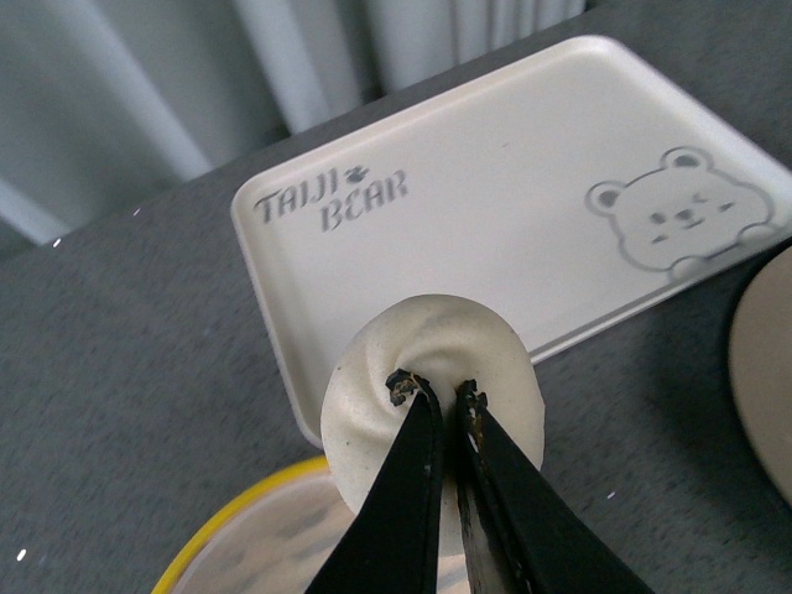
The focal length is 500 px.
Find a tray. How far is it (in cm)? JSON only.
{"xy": [562, 191], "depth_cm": 39.3}
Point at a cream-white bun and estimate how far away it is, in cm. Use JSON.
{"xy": [447, 339], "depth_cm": 10.4}
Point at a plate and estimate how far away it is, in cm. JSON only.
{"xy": [760, 343], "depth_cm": 26.8}
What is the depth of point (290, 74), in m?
0.461
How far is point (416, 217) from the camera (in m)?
0.416
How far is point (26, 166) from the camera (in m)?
0.430
